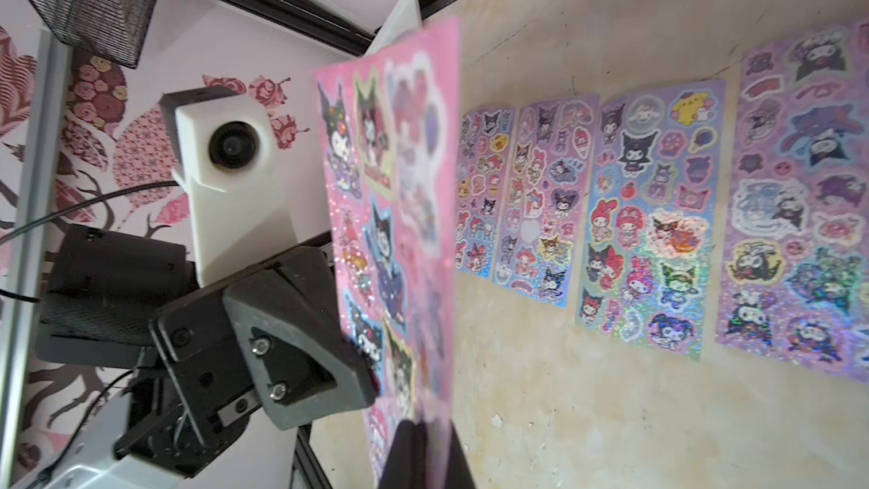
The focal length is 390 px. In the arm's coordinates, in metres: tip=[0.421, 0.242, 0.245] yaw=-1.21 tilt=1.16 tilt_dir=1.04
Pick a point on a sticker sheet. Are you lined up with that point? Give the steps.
Sticker sheet: pixel (848, 245)
Spot straight below the gripper: (754, 399)
Gap right in the picture ≈ 0.055 m
Gap up in the picture ≈ 0.069 m
Picture right, in the arm's axes = (cos(yaw), sin(yaw)) = (cos(-1.21), sin(-1.21)) = (0.353, -0.936)
Picture up, in the arm's axes = (-sin(yaw), cos(yaw)) = (0.936, 0.353)
Move = gap right · picture right + gap up · picture up = 0.055 · (0.353, -0.936) + 0.069 · (0.936, 0.353) = (0.084, -0.027) m
New position = tip + move = (0.421, 0.242) + (0.084, -0.027) = (0.505, 0.215) m
Distance to move = √(0.084² + (-0.027)²) = 0.088 m
Lined up (within 0.02 m)? 0.088 ≥ 0.02, so no
